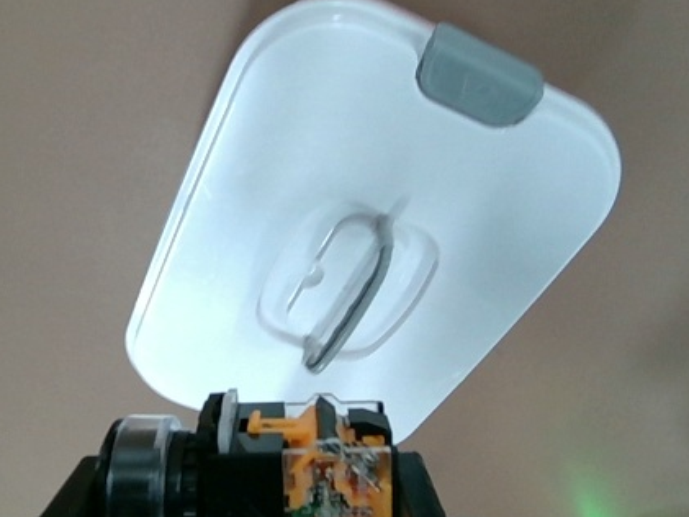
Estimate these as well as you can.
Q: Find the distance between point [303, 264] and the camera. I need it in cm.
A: The camera is 40.0 cm from point [303, 264].
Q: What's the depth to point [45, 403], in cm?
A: Estimated at 71.3 cm.
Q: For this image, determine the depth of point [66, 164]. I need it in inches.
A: Depth: 20.6 in.
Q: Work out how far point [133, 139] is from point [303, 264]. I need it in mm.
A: Somewhere around 213 mm.
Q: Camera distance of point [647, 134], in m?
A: Depth: 0.524 m.
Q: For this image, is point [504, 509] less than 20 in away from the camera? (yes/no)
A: No.
